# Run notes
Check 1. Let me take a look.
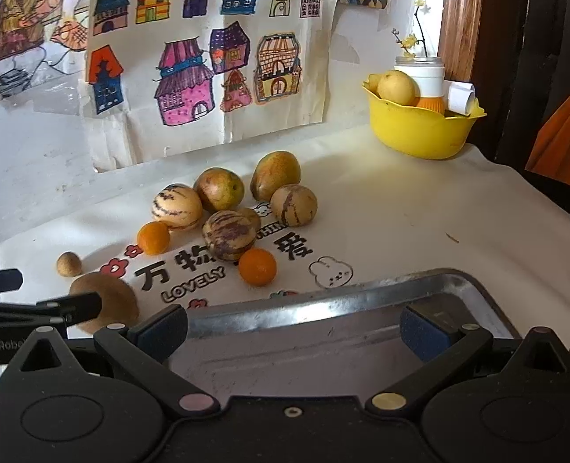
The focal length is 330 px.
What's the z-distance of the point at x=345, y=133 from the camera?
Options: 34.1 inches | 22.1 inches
22.1 inches

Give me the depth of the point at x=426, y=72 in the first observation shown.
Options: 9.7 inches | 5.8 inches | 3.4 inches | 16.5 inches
16.5 inches

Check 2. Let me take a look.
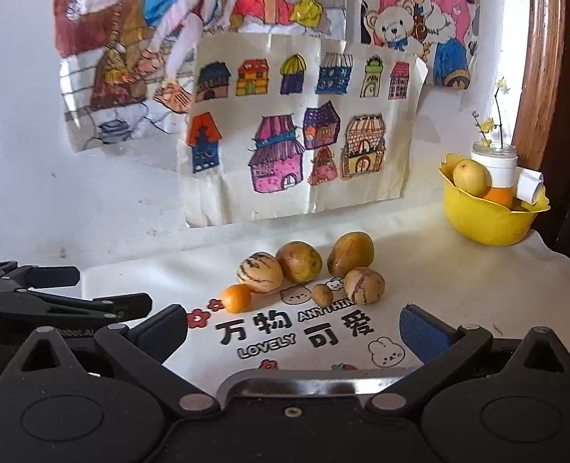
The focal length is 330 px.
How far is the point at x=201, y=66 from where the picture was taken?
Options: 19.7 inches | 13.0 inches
13.0 inches

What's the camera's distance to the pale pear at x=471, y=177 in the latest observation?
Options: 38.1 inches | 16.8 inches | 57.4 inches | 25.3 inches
16.8 inches

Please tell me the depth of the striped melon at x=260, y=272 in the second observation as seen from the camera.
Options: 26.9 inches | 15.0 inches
15.0 inches

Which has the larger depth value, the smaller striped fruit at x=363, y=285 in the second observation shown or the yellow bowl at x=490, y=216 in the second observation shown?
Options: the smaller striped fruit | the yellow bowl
the yellow bowl

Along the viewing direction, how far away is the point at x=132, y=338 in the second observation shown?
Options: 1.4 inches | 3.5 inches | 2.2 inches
3.5 inches

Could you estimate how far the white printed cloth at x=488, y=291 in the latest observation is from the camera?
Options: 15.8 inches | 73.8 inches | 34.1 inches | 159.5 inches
15.8 inches

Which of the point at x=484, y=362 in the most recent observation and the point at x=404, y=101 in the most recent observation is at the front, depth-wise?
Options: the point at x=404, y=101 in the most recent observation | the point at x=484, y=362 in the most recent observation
the point at x=484, y=362 in the most recent observation

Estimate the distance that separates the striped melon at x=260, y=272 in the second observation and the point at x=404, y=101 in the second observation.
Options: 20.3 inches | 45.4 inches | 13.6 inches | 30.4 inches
13.6 inches

